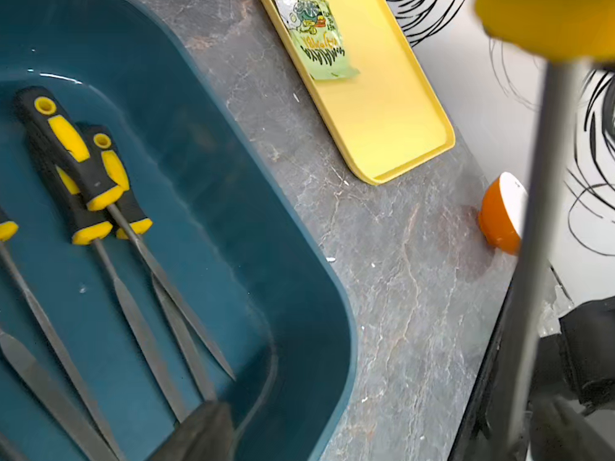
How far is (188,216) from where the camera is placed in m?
0.28

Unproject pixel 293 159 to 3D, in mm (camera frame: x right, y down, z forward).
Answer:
(-9, -58, 362)

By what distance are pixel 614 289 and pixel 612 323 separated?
1.209ft

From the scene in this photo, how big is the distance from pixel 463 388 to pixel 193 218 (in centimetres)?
29.8

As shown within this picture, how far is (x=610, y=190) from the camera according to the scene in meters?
0.59

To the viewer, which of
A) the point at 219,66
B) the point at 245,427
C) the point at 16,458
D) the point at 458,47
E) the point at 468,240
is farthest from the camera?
the point at 458,47

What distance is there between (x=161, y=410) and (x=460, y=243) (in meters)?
0.38

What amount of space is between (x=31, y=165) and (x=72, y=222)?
1.37 inches

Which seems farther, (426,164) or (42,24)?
(426,164)

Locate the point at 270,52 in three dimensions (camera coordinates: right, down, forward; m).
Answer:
(-0.033, -0.159, 0.391)

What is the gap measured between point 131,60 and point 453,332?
0.36 metres

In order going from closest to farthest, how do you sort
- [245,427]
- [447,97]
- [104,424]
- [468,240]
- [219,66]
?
[104,424] < [245,427] < [219,66] < [468,240] < [447,97]

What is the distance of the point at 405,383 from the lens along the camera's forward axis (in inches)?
13.94

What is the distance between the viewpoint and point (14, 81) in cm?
24.0

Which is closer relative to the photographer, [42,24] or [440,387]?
[42,24]

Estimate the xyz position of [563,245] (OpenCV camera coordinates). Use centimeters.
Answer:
(44.9, 2.6, 66.6)

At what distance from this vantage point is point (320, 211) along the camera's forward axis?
0.36 meters

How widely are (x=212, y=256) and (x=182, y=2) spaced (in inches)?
7.99

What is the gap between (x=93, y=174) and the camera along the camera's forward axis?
22.9 centimetres

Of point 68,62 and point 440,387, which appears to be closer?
point 68,62

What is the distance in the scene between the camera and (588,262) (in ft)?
2.14

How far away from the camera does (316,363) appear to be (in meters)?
0.25

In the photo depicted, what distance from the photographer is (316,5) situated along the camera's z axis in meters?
0.44
